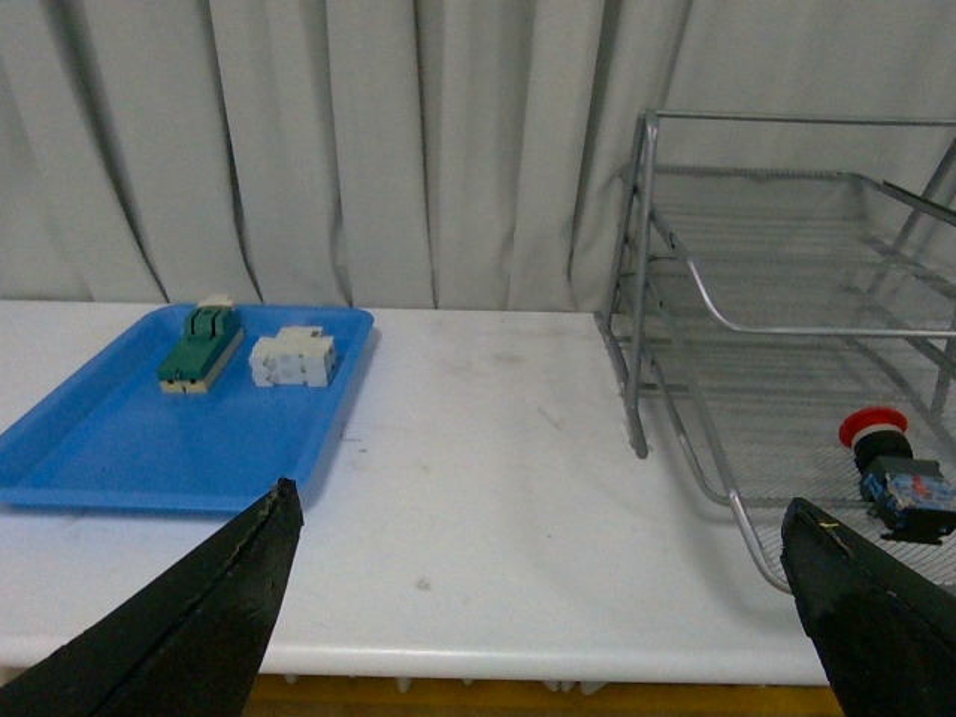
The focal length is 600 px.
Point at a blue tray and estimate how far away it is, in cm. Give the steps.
Location: (91, 463)
Edges: (37, 403), (339, 413)
Size in the image = sqrt((339 - 37)^2 + (413 - 403)^2) = 302 px
Actual size ≈ 27.6 cm
Distance = focal length * actual size / size in the image = 600 * 27.6 / 302 = 54.8 cm
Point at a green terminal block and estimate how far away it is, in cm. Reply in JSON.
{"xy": [200, 348], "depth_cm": 62.1}
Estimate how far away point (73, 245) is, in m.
0.704
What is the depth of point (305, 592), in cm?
39.9
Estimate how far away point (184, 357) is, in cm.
60.9
